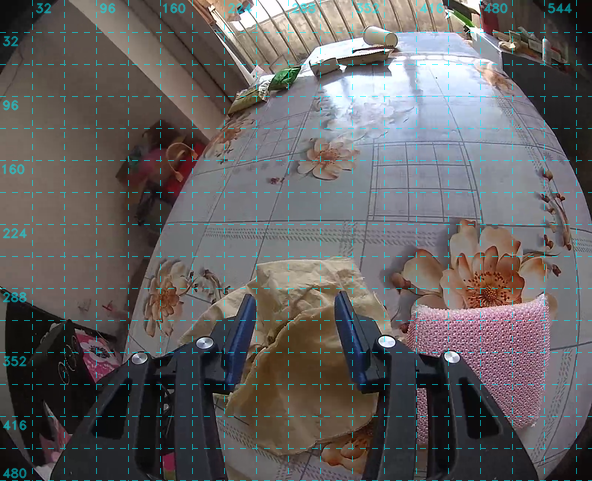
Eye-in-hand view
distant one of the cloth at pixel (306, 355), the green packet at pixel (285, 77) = The green packet.
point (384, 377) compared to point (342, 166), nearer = Point (384, 377).
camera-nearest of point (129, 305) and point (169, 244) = Point (169, 244).
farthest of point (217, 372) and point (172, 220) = Point (172, 220).
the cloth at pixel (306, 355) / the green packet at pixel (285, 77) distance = 48.1 cm.
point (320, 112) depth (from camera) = 28.9 cm.
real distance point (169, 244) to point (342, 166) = 26.7 cm.
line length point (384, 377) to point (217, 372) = 5.7 cm.
